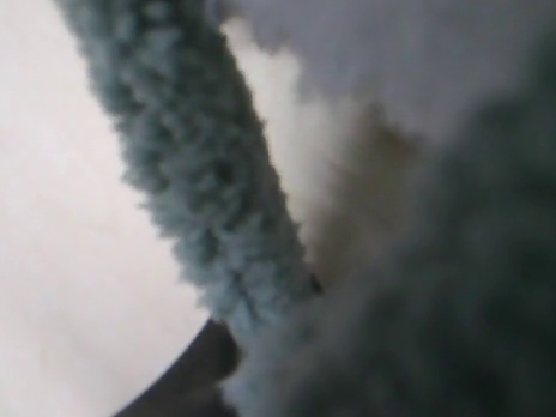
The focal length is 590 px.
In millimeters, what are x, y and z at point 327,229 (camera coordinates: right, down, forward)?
(10, 4, 124)

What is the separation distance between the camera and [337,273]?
0.123 metres

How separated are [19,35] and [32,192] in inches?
1.82

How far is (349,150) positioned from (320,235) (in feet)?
0.062

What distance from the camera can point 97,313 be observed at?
0.508 feet

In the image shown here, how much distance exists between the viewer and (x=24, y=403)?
168 millimetres

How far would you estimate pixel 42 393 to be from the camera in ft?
0.541

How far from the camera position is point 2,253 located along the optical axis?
0.172 meters

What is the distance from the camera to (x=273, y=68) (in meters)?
0.129

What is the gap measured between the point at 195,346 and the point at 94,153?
0.274 ft

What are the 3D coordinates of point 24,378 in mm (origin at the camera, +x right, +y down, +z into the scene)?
(-72, 48, 168)

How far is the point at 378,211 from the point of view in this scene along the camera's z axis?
118 mm

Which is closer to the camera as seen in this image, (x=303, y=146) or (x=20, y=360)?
(x=303, y=146)

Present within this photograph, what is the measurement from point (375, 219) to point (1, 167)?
0.379ft

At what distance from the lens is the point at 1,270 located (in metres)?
0.173

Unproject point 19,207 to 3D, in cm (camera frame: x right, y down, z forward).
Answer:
(-7.5, 0.0, 16.9)

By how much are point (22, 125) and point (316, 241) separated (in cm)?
9.8

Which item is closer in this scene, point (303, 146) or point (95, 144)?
point (303, 146)

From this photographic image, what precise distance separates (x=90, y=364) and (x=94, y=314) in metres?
0.013

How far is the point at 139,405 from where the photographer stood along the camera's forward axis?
0.235ft

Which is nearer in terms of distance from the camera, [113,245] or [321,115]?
[321,115]
